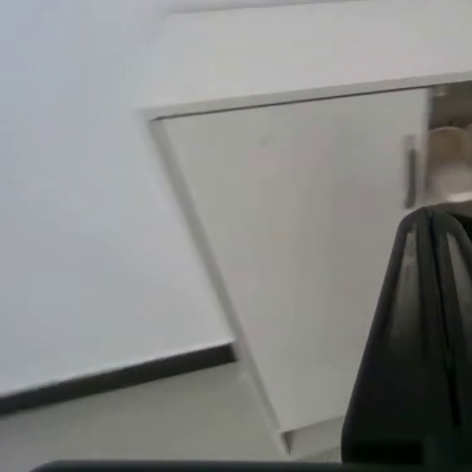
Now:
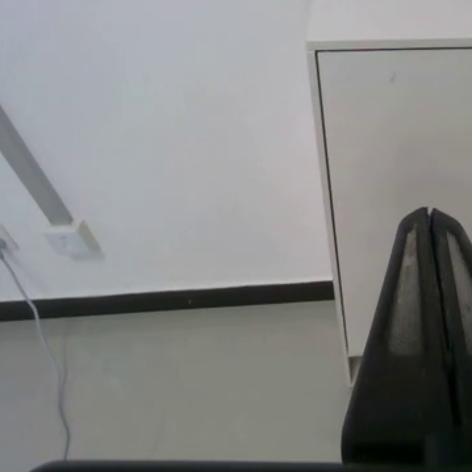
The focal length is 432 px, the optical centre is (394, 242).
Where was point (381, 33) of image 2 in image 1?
[242, 86]
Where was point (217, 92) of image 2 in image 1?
[76, 151]
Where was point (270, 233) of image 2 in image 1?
[176, 297]
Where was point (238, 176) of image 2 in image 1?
[124, 241]
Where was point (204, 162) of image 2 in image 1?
[77, 231]
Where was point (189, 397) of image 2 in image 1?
out of view
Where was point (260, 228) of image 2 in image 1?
[163, 293]
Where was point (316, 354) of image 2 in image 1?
[248, 422]
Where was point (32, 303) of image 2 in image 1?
out of view
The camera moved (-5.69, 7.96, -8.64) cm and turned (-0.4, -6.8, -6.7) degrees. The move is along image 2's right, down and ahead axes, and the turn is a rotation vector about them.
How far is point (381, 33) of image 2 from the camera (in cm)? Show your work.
In image 1: (242, 86)
Lens distortion: small
With the camera's turn undone = (242, 86) rotated by (0.4, 6.8, 6.7) degrees = (316, 74)
Parallax in x = 316 - 381 = -65 px
Pixels from centre = 316 - 394 = -78 px
Depth = (focal length × move right - pixels from centre × move ahead) / parallax = (432 × (-5.69) - (-78) × (-8.64)) / (-65) = (-2458.08 - 673.92) / (-65) = -3132 / (-65) = 48.2 cm
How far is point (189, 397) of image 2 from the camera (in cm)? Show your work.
In image 1: out of view, so can't triangulate
Depth by eye ≈ 98.5 cm
